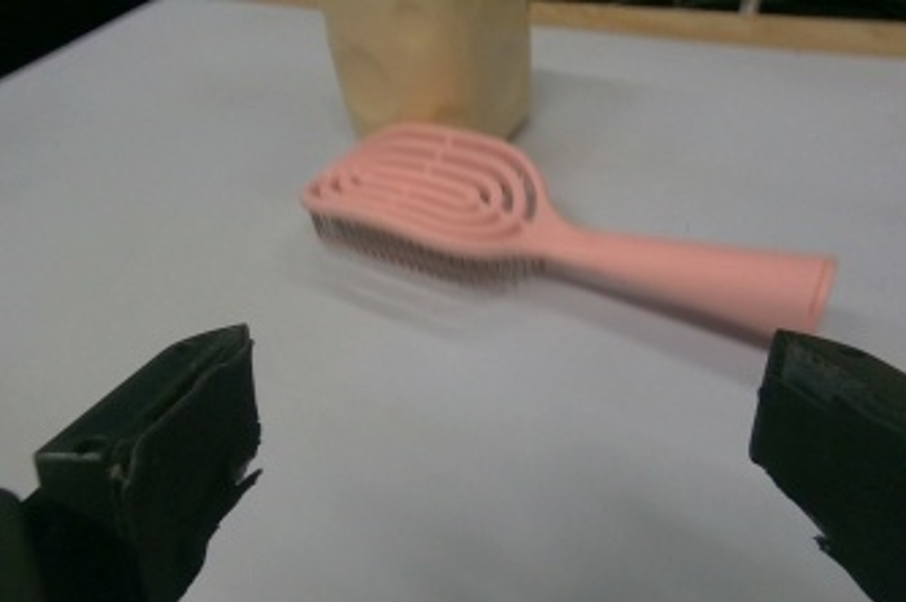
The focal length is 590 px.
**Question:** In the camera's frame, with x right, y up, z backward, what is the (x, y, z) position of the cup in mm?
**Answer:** (-6, 119, -260)

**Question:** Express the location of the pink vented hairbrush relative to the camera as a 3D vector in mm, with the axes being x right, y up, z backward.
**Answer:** (-6, 55, -253)

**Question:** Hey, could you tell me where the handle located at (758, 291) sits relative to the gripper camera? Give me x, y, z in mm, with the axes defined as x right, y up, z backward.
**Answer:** (106, 11, -198)

